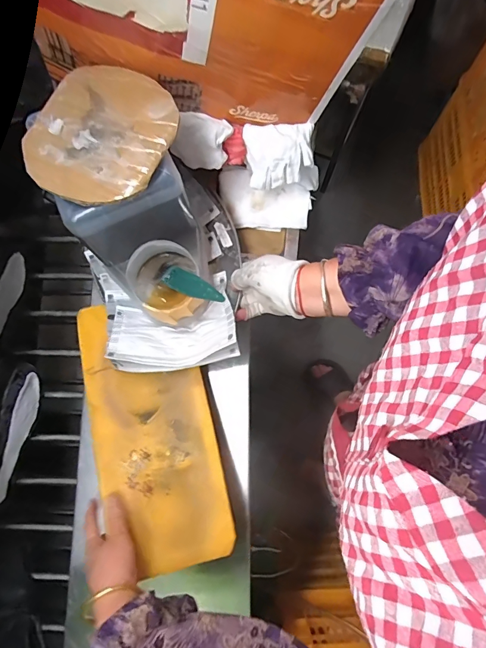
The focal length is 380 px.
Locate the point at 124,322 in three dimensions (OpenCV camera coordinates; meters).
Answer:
(-0.157, -0.002, 0.504)

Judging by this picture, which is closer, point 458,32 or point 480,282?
point 480,282

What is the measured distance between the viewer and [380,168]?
145.8 centimetres

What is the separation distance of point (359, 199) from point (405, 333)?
1.38 meters

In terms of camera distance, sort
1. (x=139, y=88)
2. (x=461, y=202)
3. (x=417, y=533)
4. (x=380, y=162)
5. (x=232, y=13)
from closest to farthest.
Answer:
(x=417, y=533) → (x=232, y=13) → (x=139, y=88) → (x=461, y=202) → (x=380, y=162)

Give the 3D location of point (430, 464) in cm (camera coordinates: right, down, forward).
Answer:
(11.8, 8.8, 23.9)

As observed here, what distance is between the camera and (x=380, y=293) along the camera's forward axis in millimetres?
375

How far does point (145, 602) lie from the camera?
336mm

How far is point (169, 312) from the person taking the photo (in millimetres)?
459

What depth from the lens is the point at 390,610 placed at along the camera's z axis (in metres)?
0.20

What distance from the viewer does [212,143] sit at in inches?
18.61

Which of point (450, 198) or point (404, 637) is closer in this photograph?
point (404, 637)

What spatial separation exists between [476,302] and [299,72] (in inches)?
12.68

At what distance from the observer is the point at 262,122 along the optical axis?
1.545ft

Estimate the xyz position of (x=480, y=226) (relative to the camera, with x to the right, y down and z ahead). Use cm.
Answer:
(14.0, -5.8, 22.3)

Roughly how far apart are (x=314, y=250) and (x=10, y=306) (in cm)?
120.2

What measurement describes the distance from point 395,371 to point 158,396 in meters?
0.33

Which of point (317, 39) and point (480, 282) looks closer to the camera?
point (480, 282)

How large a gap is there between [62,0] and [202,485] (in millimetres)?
526

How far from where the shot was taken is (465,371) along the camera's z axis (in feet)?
0.68

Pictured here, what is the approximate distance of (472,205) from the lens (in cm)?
24.9

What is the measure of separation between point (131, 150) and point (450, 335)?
33.6cm

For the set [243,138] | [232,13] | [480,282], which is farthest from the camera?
[243,138]
